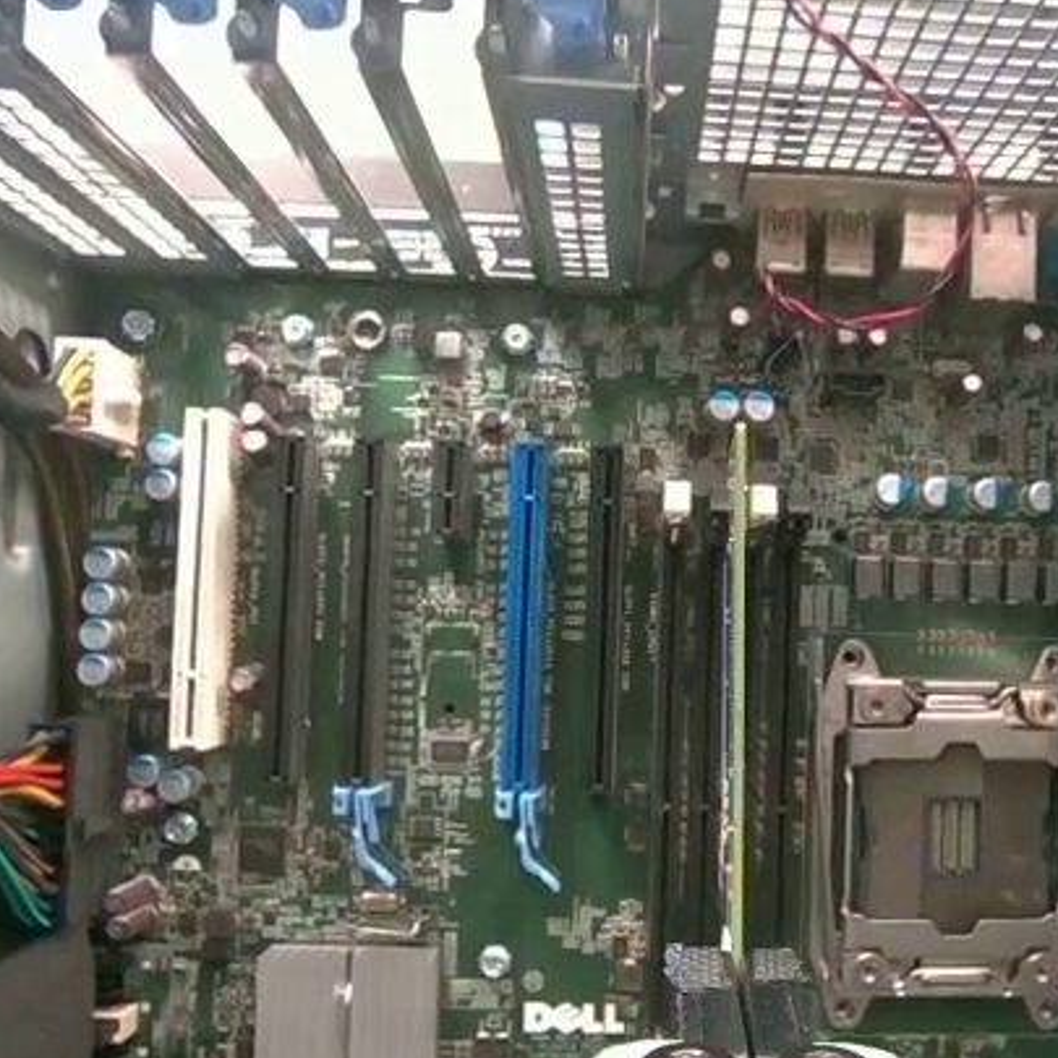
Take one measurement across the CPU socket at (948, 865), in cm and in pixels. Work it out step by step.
Real size: about 8.4 cm
Edge pixels: (947, 995), (951, 679)
Apparent size = sqrt((951 - 947)^2 + (995 - 679)^2) = 316 px
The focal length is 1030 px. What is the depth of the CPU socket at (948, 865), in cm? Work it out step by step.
Depth = focal length * real size / apparent size = 1030 * 8.4 / 316 = 27.4 cm
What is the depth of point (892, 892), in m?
0.275
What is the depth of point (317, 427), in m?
0.275
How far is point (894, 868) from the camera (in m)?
0.276
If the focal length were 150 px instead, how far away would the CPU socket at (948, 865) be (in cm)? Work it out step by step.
Depth = focal length * real size / apparent size = 150 * 8.4 / 316 = 4.0 cm
